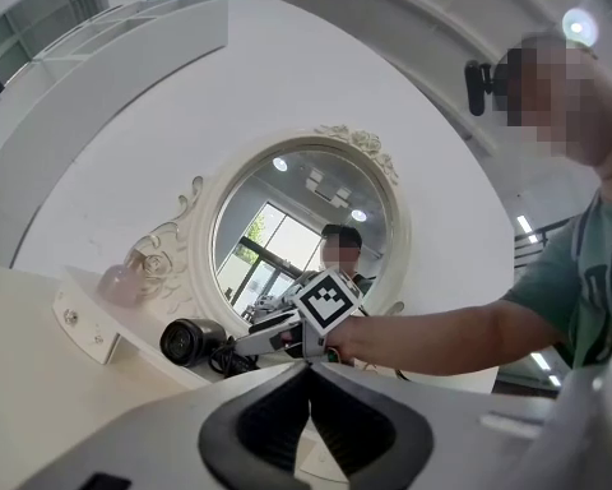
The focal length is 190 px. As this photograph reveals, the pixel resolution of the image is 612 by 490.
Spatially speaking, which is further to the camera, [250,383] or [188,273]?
[188,273]

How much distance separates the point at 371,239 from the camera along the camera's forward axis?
541mm

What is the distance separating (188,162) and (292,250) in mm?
364

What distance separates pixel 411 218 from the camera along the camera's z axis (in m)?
0.584

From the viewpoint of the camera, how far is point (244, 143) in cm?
50.3

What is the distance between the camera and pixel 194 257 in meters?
0.386

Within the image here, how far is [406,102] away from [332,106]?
52.2 cm

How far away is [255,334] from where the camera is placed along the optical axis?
0.266m

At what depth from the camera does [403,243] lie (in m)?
0.513

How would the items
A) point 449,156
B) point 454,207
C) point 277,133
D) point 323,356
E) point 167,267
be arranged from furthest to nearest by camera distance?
point 449,156, point 454,207, point 277,133, point 167,267, point 323,356

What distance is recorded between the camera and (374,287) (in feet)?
1.544

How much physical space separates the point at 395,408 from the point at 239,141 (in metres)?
0.615

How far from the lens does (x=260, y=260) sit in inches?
17.94

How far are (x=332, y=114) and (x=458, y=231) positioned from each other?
25.34 inches

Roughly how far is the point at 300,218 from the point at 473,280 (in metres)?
0.703

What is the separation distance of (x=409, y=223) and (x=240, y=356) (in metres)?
0.560

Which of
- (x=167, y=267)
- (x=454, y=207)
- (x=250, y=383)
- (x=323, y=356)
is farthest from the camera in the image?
(x=454, y=207)

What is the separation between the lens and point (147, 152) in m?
0.431

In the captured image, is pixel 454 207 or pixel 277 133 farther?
pixel 454 207

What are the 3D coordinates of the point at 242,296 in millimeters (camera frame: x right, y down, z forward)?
(-145, 117, 415)

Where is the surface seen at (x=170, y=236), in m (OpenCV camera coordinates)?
(-0.309, -0.026, 0.387)

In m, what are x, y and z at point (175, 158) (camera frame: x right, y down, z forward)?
(-0.346, -0.240, 0.444)

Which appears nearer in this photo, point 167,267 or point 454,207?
point 167,267
